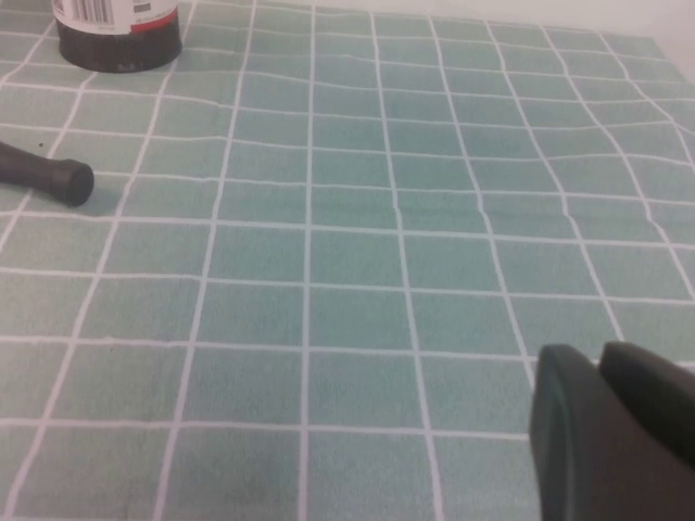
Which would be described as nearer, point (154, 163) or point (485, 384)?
point (485, 384)

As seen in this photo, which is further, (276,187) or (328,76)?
(328,76)

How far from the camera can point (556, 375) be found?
112 mm

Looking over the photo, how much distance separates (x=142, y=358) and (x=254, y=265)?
77mm

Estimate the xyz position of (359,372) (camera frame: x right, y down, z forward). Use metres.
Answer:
(0.009, 0.046, 0.284)

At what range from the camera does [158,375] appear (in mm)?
271

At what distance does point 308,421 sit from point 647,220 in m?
0.263

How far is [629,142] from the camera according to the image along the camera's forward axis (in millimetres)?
481

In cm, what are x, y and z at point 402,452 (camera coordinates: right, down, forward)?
(2.5, 7.2, 25.7)

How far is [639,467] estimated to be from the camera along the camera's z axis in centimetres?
7.5

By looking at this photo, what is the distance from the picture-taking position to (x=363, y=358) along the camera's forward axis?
290 millimetres

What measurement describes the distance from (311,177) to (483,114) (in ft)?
0.555

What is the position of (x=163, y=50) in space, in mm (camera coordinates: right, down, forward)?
(-132, -165, 497)

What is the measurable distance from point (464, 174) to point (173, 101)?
0.675 ft

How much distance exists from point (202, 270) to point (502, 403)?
0.154 meters

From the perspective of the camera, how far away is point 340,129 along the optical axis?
0.452 metres

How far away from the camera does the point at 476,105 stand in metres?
0.505

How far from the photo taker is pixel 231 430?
0.255 m

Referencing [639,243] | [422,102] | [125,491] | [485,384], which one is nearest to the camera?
[125,491]

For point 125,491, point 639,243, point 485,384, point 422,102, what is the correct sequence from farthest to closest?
point 422,102 → point 639,243 → point 485,384 → point 125,491

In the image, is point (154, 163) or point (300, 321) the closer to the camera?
point (300, 321)

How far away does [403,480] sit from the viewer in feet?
0.814

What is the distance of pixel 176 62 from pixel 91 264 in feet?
0.808
